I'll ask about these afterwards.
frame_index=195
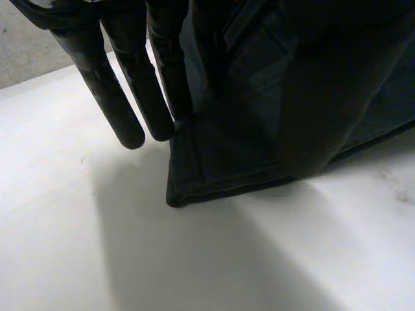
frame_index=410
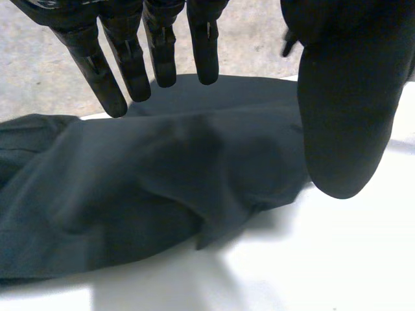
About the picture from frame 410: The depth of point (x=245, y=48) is 78.7 cm.
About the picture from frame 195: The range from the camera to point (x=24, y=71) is 56.6 cm.
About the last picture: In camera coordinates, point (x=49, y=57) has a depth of 60.3 cm.
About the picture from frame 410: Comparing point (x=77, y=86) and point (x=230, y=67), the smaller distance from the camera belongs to point (x=77, y=86).
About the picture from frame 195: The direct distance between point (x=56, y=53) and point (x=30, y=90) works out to 13.6 cm.
